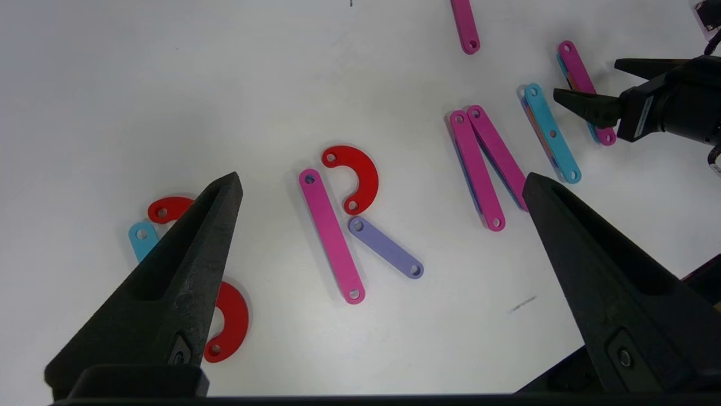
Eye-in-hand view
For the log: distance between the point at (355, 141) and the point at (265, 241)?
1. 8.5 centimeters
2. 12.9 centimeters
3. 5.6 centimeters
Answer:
2. 12.9 centimeters
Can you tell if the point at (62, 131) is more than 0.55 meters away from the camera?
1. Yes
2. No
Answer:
2. No
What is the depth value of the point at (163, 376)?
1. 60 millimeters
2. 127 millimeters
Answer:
1. 60 millimeters
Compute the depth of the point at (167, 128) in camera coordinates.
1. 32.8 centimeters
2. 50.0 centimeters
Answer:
1. 32.8 centimeters
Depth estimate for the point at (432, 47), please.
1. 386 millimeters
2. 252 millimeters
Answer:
1. 386 millimeters
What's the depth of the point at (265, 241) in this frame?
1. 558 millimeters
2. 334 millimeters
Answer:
2. 334 millimeters
